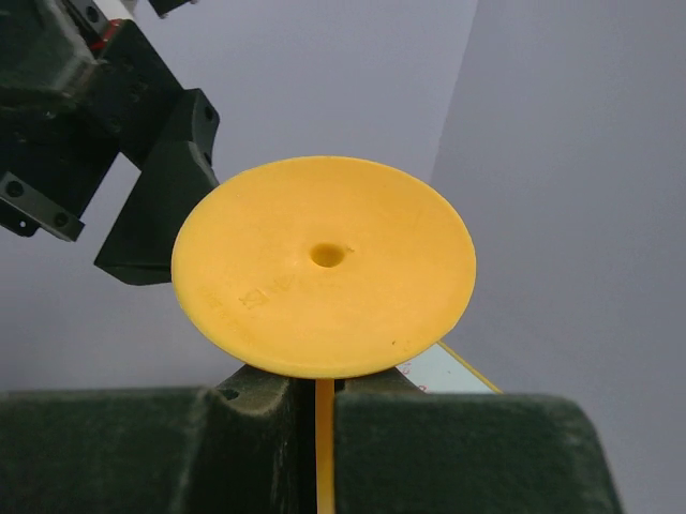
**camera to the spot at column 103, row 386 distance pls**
28.3 in

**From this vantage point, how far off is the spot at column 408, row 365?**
26.8 in

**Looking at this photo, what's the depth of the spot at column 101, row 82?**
6.7 in

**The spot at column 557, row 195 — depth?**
24.0 in

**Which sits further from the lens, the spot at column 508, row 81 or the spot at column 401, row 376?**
The spot at column 508, row 81

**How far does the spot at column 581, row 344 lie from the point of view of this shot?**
23.3 in

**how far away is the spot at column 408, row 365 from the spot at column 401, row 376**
24.4 in

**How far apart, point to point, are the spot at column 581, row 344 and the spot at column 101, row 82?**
25.0 in

